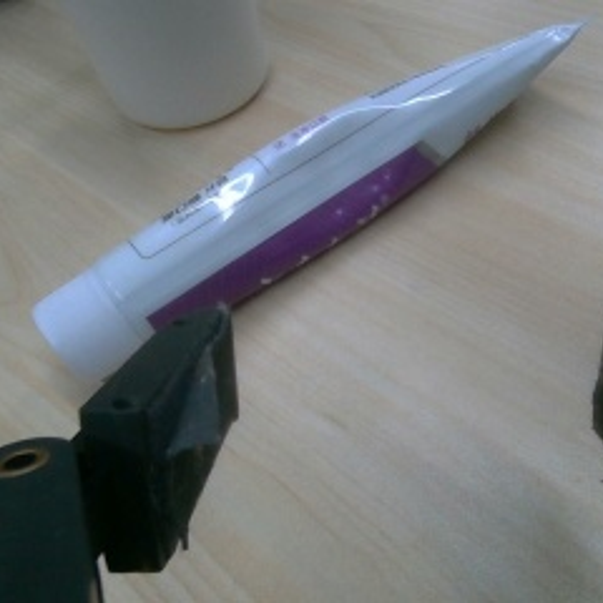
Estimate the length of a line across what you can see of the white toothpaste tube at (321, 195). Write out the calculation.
True size ≈ 3.5 cm
Opposite edges: (284, 137), (346, 234)
Size in pixels = √((346 - 284)² + (234 - 137)²) = 115 px
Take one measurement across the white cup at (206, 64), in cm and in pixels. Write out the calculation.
True size ≈ 6.7 cm
Opposite edges: (94, 64), (267, 64)
Size in pixels = 267 - 94 = 173 px
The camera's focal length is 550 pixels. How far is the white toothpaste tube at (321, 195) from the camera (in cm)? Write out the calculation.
Distance = focal length × true size / size in pixels = 550 × 3.5 / 115 = 16.7 cm
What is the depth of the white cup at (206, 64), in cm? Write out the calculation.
Distance = focal length × true size / size in pixels = 550 × 6.7 / 173 = 21.3 cm
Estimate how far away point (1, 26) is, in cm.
30.3
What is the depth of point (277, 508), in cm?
13.2
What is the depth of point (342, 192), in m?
0.168
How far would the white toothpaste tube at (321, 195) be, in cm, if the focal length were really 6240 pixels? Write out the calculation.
Distance = focal length × true size / size in pixels = 6240 × 3.5 / 115 = 189.9 cm
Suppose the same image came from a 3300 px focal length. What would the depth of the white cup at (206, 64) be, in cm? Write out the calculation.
Distance = focal length × true size / size in pixels = 3300 × 6.7 / 173 = 127.8 cm
